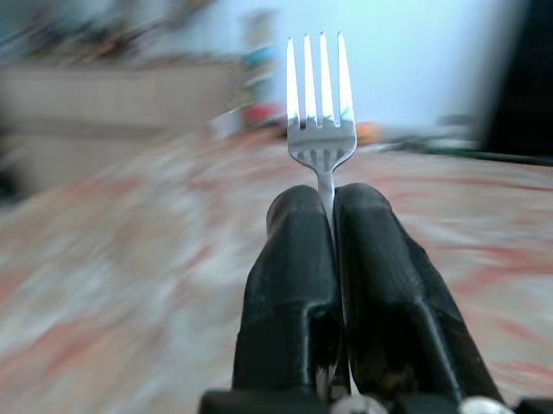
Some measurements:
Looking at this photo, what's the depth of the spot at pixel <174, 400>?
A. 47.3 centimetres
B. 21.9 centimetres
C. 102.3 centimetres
B.
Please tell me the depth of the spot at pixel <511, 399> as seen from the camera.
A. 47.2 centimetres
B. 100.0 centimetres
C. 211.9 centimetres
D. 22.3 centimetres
D.
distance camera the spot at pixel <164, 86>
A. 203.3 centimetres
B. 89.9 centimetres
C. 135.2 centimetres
B.
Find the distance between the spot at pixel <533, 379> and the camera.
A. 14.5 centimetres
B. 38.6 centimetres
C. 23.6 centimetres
C.
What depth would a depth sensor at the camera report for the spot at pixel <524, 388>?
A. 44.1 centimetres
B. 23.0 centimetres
B.
